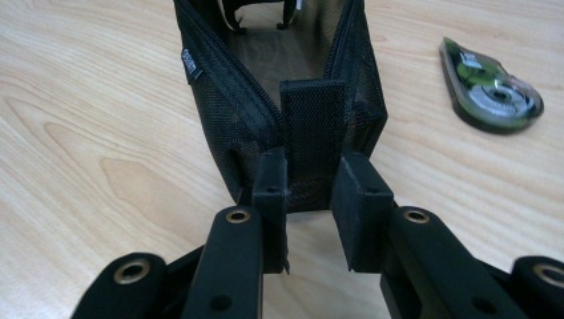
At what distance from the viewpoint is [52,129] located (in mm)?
191

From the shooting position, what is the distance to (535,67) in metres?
0.231

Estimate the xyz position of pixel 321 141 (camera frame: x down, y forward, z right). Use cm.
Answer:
(-0.5, 9.0, 1.2)

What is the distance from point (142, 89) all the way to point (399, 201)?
0.635 ft

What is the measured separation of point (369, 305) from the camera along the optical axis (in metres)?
0.124

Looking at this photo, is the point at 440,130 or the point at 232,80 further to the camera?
the point at 440,130

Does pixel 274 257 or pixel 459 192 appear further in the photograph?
pixel 459 192

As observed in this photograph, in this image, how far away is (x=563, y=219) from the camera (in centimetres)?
14.8

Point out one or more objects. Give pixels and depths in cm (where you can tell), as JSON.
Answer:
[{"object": "pouch", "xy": [280, 80]}, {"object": "dispenser", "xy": [487, 87], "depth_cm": 19.3}]

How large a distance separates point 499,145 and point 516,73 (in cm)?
9.0

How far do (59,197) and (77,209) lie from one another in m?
0.016

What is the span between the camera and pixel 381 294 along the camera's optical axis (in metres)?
0.126

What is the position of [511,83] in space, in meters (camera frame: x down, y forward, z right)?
(-0.051, 0.193, 0.155)

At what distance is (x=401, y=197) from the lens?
0.157m

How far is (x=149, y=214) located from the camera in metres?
0.151

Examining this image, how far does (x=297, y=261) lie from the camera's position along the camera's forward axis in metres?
0.136

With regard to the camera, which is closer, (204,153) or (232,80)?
(232,80)

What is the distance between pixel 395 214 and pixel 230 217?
4.1cm
